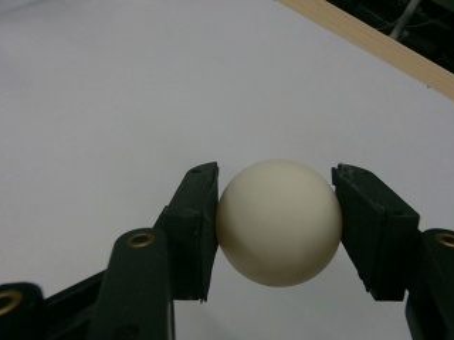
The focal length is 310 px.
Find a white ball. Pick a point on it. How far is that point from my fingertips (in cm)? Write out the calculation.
Where the fingertips would meet: pixel (276, 187), depth ≈ 11.2 cm
White ball: pixel (278, 208), depth ≈ 8.0 cm
Ahead = object depth - fingertip depth = 8.0 - 11.2 = -3.2 cm
Right of the fingertips ≈ -0.2 cm
Down from the fingertips ≈ 0.4 cm
Total distance = √(ahead² + right² + down²) = √((-3.2)² + (-0.2)² + 0.4²) = 3.2 cm
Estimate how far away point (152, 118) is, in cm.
23.7
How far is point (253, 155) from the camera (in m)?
0.233
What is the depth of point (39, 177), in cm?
19.6
